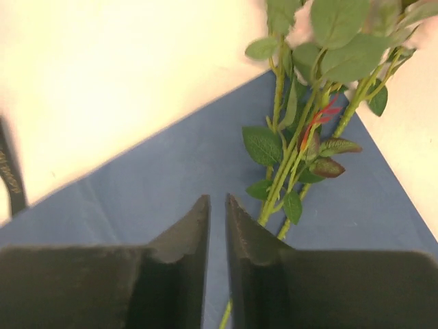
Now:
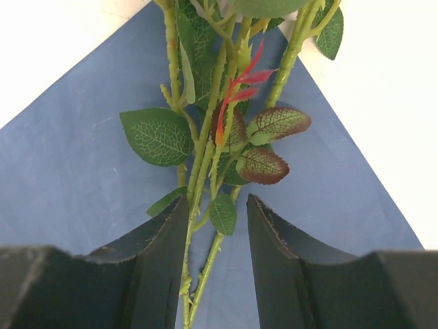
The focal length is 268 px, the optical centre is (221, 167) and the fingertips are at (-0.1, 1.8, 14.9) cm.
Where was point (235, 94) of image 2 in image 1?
[317, 119]
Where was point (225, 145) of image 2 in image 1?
[304, 154]
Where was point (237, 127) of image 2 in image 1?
[313, 143]
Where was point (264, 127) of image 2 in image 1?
[330, 147]
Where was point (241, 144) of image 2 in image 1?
[314, 156]
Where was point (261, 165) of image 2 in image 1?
[326, 167]
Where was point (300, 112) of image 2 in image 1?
[354, 143]
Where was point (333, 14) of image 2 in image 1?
[380, 89]
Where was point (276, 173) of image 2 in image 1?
[336, 172]
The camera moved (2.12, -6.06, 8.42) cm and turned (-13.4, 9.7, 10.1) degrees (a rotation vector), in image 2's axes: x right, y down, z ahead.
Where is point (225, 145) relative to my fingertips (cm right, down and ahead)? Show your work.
Same point in image 1: (304, 154)
Lens distortion: small
Without the rotation = (304, 154) rotated by (13.4, -9.7, -10.1) degrees = (250, 80)
Parallax in y = 80 − 145 = -65 px
Pixels from centre = 80 − 167 = -87 px
Depth = (focal length × move down − pixels from centre × move ahead) ÷ parallax = (268 × (-6.06) − (-87) × 8.42) ÷ (-65) = (-1624.08 − (-732.54)) ÷ (-65) = -891.54 ÷ (-65) = 13.7 cm
Right of the camera = (x − centre x) × depth ÷ focal length = (225 − 221) × 13.7 ÷ 268 = 0.2 cm
Down from the camera = (y − centre y) × depth ÷ focal length = (145 − 167) × 13.7 ÷ 268 = -1.1 cm
From the fingertips = (right, down, depth) − fingertips = (0.2, -1.1, 13.7) − (-0.1, 1.8, 14.9) = (0.3, -2.9, -1.2) cm
If I closed now, would that point be between the fingertips? no
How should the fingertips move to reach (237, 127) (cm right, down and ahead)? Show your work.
Same point in image 1: (313, 143)
Lens distortion: small
Without the rotation = (313, 143) rotated by (13.4, -9.7, -10.1) degrees = (257, 67)
Parallax in y = 67 − 127 = -60 px
Pixels from centre = 67 − 167 = -100 px
Depth = (focal length × move down − pixels from centre × move ahead) ÷ parallax = (268 × (-6.06) − (-100) × 8.42) ÷ (-60) = (-1624.08 − (-842)) ÷ (-60) = -782.08 ÷ (-60) = 13.0 cm
Right of the camera = (x − centre x) × depth ÷ focal length = (237 − 221) × 13.0 ÷ 268 = 0.8 cm
Down from the camera = (y − centre y) × depth ÷ focal length = (127 − 167) × 13.0 ÷ 268 = -1.9 cm
From the fingertips = (right, down, depth) − fingertips = (0.8, -1.9, 13.0) − (-0.1, 1.8, 14.9) = (0.9, -3.7, -1.9) cm
If I closed now, would that point be between the fingertips? no
